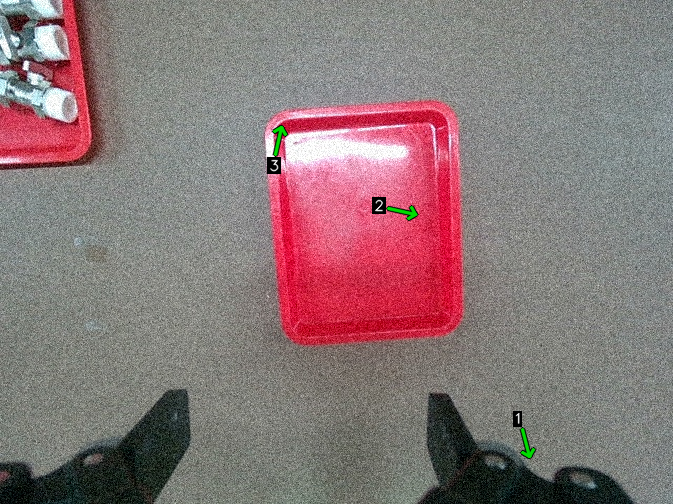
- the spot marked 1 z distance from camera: 65.6 cm
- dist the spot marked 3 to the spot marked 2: 22.5 cm
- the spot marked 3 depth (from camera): 55.6 cm
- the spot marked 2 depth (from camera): 59.7 cm
